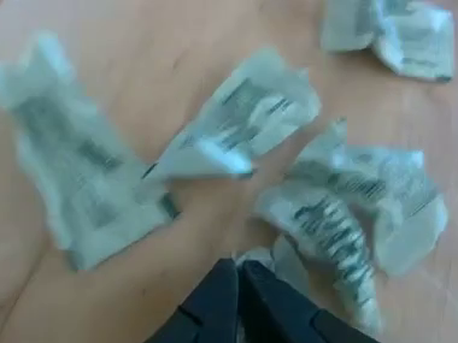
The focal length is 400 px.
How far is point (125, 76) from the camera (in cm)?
12.1
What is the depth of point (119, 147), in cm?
10.7
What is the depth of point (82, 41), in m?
0.121
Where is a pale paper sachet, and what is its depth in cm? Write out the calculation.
Pixel: (84, 170)
Endpoints: (21, 63), (127, 244)
Size in the image = √((127 − 21)² + (244 − 63)²) = 210 px
Real size ≈ 5.8 cm
Depth = focal length × real size / size in the image = 400 × 5.8 / 210 = 11.0 cm
